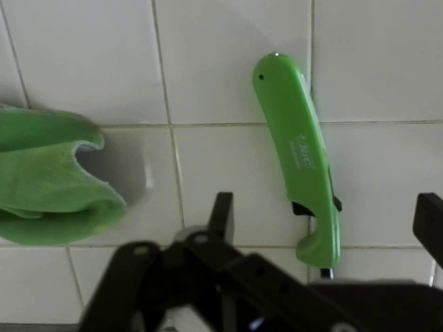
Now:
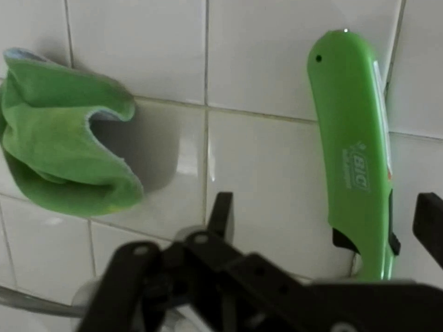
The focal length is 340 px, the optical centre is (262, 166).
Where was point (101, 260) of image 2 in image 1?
[84, 281]
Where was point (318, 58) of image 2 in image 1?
[260, 77]
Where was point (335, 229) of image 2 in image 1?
[293, 202]
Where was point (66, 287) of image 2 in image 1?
[48, 313]
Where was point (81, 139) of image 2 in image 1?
[69, 172]
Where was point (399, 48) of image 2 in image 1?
[316, 61]
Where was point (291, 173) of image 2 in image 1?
[250, 166]
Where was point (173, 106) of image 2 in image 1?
[138, 129]
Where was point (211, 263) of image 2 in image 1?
on the gripper
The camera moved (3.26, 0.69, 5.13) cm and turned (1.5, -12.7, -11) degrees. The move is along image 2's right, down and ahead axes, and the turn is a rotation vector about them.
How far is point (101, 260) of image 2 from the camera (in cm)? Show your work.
Same point in image 1: (84, 281)
Lens distortion: small
Corrected for the turn = (84, 281) rotated by (-1.5, 12.7, 11) degrees = (153, 254)
Shift in x = 153 − 101 = 52 px
Pixels from centre = 153 − 262 = -109 px
Depth = (focal length × move right − pixels from centre × move ahead) ÷ shift = (340 × 3.26 − (-109) × 5.13) ÷ 52 = (1108.4 − (-559.17)) ÷ 52 = 1667.57 ÷ 52 = 32.1 cm
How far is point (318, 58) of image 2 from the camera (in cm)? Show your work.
Same point in image 1: (260, 77)
Lens distortion: small
Corrected for the turn = (260, 77) rotated by (-1.5, 12.7, 11) degrees = (353, 93)
Shift in x = 353 − 318 = 35 px
Pixels from centre = 353 − 262 = 91 px
Depth = (focal length × move right − pixels from centre × move ahead) ÷ shift = (340 × 3.26 − 91 × 5.13) ÷ 35 = (1108.4 − 466.83) ÷ 35 = 641.57 ÷ 35 = 18.3 cm
